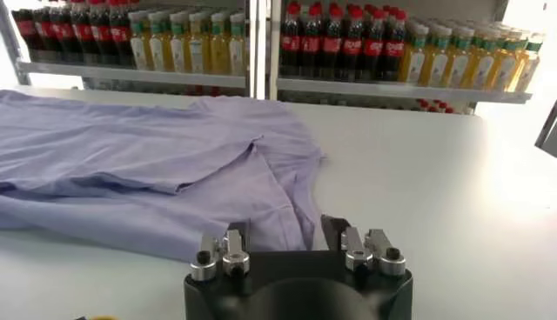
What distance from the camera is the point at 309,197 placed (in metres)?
0.29

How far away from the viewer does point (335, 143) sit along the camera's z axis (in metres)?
0.41

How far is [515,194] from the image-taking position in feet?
1.05

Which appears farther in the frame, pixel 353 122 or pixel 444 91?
pixel 444 91

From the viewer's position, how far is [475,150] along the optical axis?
1.350 feet

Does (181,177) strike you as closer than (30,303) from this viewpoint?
No

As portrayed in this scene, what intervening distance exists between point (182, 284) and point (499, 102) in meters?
1.19

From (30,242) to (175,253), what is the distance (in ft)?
0.38

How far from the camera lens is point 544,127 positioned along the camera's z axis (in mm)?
925

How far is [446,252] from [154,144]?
35.0 cm

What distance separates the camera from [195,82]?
3.486 feet

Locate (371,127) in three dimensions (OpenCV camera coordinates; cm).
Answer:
(14.5, -5.8, 46.6)

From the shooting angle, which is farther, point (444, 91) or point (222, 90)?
point (222, 90)

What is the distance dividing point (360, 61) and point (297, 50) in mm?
225

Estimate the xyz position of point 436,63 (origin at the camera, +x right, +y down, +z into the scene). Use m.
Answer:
(0.523, -0.339, 0.968)

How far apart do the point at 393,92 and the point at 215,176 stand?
0.87 meters

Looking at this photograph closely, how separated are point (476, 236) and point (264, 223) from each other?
0.19 m

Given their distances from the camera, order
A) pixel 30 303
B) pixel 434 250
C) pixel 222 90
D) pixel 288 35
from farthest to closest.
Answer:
pixel 222 90 > pixel 288 35 > pixel 434 250 > pixel 30 303

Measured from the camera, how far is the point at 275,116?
1.602 ft

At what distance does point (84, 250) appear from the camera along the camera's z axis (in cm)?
22.5

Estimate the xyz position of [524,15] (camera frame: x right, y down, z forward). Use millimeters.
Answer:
(938, -573, 1109)

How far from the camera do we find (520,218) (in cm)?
28.2

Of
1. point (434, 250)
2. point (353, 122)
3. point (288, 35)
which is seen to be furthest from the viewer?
point (288, 35)
